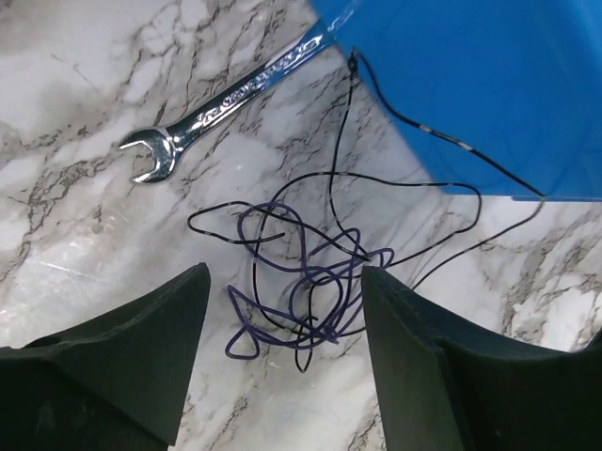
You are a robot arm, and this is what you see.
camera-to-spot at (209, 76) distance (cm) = 17
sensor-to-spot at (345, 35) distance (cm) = 17
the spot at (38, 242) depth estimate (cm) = 16
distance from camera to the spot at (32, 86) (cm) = 15
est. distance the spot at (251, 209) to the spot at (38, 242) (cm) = 9
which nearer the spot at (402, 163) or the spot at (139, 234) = spot at (139, 234)
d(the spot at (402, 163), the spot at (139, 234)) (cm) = 14
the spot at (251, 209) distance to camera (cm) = 18
